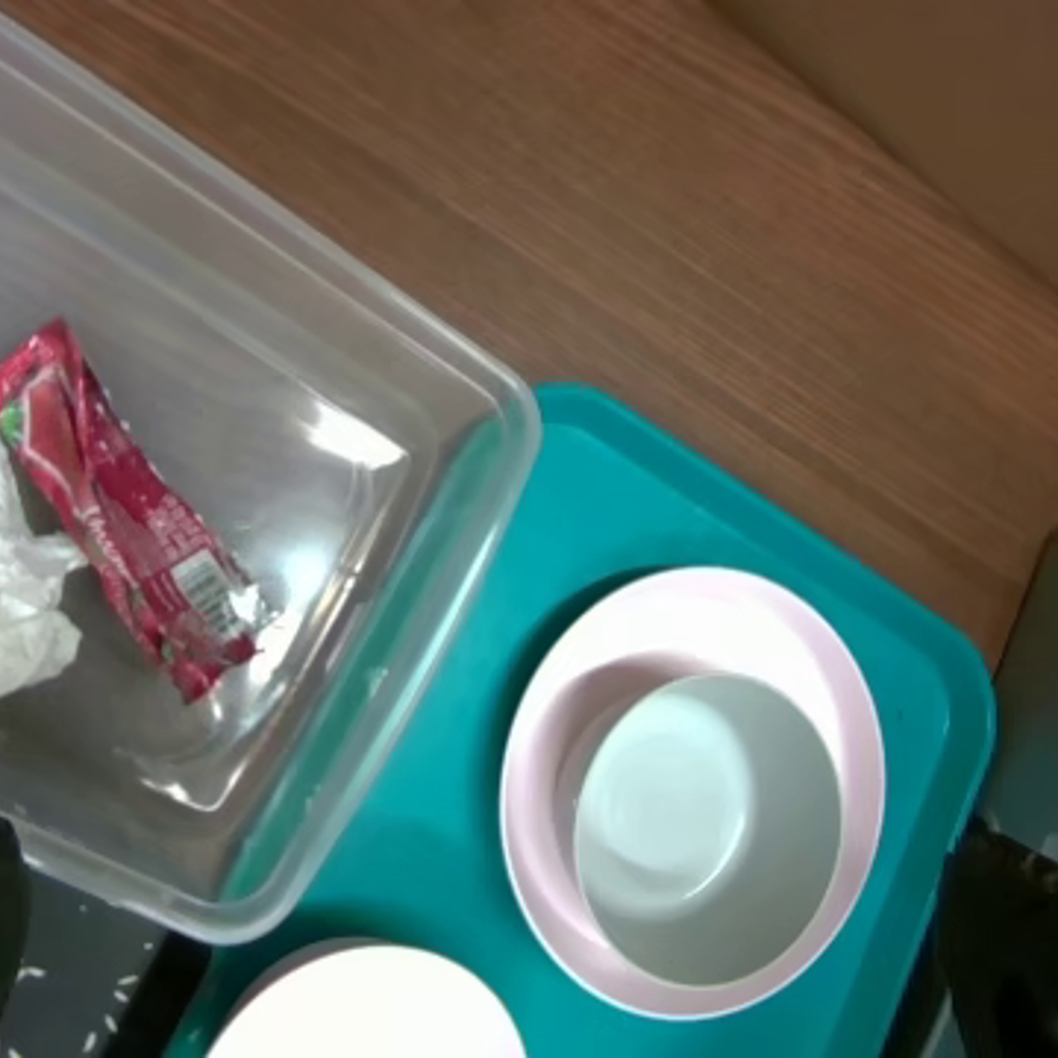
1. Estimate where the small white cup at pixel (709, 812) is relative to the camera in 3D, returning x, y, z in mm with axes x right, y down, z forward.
(97, 123, 420)
